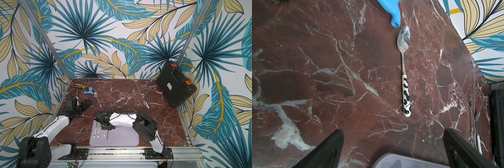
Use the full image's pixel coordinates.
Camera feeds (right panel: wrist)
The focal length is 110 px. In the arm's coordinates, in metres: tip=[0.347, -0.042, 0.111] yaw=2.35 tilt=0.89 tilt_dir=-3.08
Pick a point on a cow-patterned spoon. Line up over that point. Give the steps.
Cow-patterned spoon: at (406, 94)
Spot straight below the gripper: (355, 115)
Error right in the picture ≈ 0.099 m
Error up in the picture ≈ 0.029 m
Picture right, in the arm's axes = (cos(yaw), sin(yaw)) = (cos(2.35), sin(2.35)) = (-0.703, 0.711)
Picture up, in the arm's axes = (-sin(yaw), cos(yaw)) = (-0.711, -0.703)
Move = error right × picture right + error up × picture up = 0.099 × (-0.703, 0.711) + 0.029 × (-0.711, -0.703) = (-0.090, 0.050) m
Goal = tip + move = (0.347, -0.042) + (-0.090, 0.050) = (0.257, 0.008) m
Length of the move = √((-0.090)² + 0.050²) = 0.103 m
Already lined up (within 0.02 m)? 0.103 ≥ 0.02, so no
